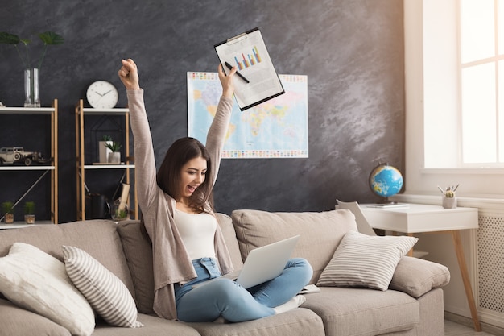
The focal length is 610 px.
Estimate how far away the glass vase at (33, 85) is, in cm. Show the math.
Endpoints: (32, 68), (32, 107)
Physical size ≈ 24.1 cm
Size in the image = 107 - 68 = 39 px
Depth = focal length · physical size / size in the image = 610 · 24.1 / 39 = 376.9 cm
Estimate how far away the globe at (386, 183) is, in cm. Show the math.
Endpoints: (372, 169), (399, 192)
Physical size ≈ 25.5 cm
Size in the image = √((399 - 372)² + (192 - 169)²) = 35 px
Depth = focal length · physical size / size in the image = 610 · 25.5 / 35 = 444.4 cm
